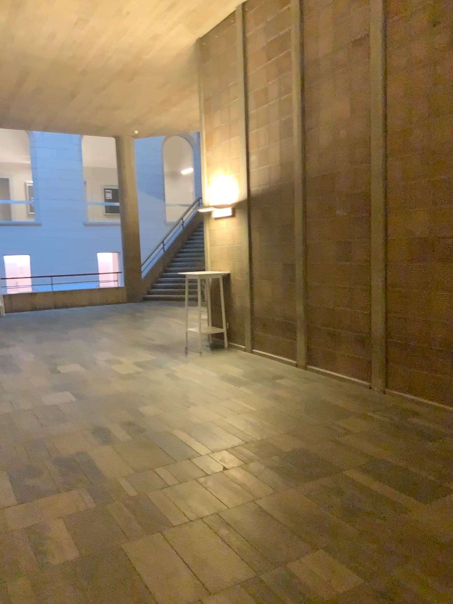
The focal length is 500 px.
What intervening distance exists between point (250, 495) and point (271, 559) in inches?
25.3

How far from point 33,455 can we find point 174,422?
118cm

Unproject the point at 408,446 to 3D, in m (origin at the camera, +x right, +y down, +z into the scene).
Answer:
(1.37, 1.13, 3.77)

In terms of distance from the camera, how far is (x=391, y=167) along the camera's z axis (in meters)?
4.84

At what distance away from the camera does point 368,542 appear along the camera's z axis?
8.43 feet

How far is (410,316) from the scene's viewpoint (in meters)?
4.74

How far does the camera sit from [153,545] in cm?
260

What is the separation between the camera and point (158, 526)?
109 inches

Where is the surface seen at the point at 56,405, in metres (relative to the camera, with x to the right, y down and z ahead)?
(-1.64, 1.07, 4.87)

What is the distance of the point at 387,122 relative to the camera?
4.88 meters

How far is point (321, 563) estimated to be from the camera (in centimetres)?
241

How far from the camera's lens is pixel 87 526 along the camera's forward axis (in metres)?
2.79

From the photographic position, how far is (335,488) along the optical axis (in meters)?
3.15

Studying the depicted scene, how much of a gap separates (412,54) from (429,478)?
3618 mm

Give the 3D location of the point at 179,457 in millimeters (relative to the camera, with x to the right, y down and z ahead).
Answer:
(-338, 1190, 3680)

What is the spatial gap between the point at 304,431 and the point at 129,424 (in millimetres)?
1496
